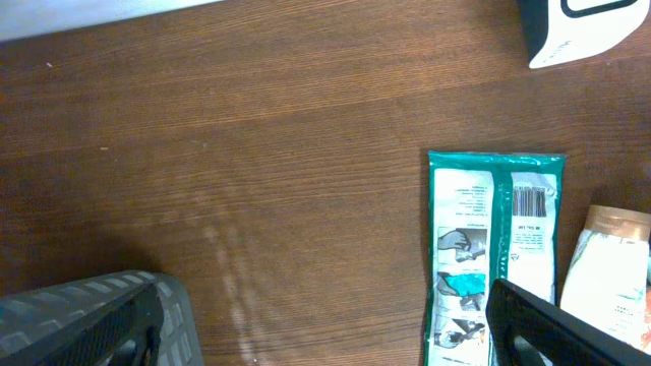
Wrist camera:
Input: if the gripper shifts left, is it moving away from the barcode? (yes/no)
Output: Yes.
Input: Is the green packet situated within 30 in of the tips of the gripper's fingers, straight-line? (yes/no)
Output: Yes.
